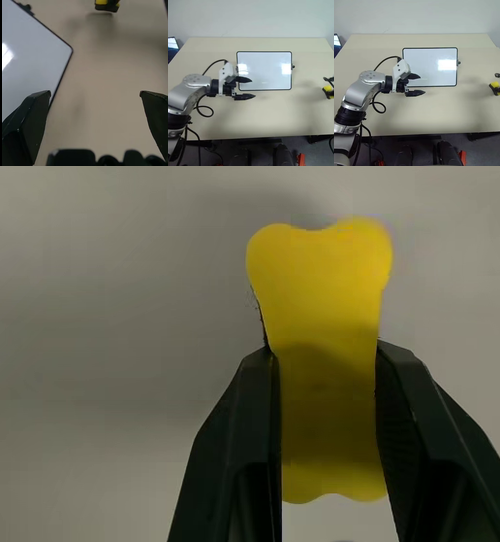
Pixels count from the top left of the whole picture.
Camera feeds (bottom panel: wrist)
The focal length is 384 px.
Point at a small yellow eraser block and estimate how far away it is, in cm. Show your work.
Position in the image: (323, 352)
Opposite edges: (318, 230), (326, 494)
Size in the image = sqrt((326 - 318)**2 + (494 - 230)**2) = 264 px
True size ~ 6.0 cm
Depth = focal length * true size / size in the image = 384 * 6.0 / 264 = 8.7 cm
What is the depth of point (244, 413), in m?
0.068
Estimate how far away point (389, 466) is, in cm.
7.7
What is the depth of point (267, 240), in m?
0.086
